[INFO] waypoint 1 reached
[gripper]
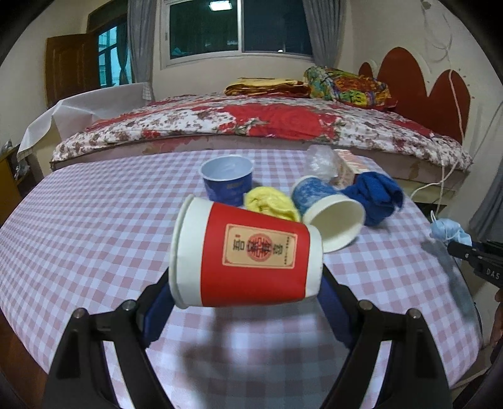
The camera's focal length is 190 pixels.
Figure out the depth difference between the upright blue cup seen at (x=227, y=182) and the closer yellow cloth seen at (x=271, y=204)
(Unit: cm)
5.0 centimetres
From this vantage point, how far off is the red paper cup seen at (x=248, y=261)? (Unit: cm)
9.4 centimetres
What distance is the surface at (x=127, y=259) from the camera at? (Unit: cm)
20.1 centimetres
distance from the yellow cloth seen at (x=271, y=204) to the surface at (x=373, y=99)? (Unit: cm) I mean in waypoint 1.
136.0 centimetres
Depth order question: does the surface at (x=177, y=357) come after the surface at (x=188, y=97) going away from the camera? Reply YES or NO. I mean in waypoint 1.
NO
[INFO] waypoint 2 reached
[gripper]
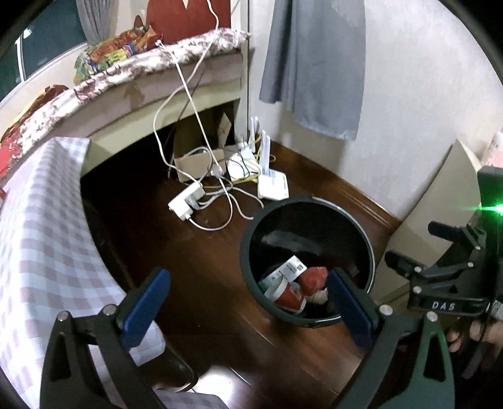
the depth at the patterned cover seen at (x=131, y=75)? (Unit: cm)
33.8 centimetres
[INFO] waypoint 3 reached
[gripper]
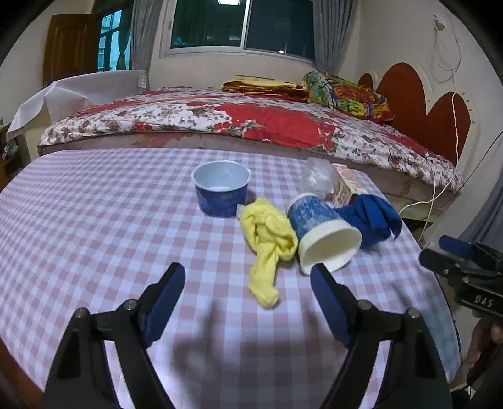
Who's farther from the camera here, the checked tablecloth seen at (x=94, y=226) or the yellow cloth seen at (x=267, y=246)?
The checked tablecloth
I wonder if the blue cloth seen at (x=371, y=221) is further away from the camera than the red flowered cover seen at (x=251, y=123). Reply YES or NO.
NO
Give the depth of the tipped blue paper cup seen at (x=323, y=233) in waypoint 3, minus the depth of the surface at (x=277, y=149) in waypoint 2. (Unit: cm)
-63.3 centimetres
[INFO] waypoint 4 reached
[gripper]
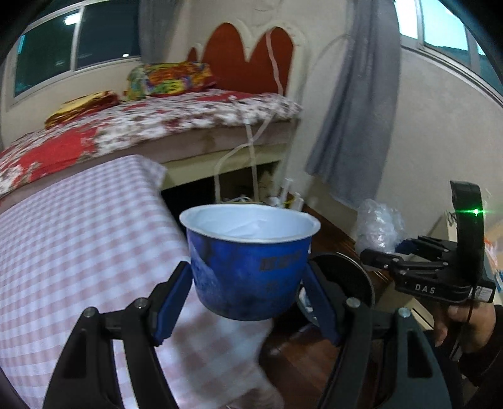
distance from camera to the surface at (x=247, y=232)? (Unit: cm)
14.4 centimetres
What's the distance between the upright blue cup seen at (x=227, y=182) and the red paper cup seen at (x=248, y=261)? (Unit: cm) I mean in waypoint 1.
16.7 centimetres
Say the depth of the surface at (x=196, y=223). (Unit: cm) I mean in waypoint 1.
9.4 centimetres
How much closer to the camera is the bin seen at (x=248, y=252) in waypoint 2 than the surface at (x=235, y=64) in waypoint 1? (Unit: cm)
122.8 centimetres
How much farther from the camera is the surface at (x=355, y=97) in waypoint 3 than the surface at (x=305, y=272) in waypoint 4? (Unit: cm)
87.7 centimetres
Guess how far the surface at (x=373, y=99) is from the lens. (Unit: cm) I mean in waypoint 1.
92.4 centimetres
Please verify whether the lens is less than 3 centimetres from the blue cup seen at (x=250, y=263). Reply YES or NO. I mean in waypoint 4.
NO
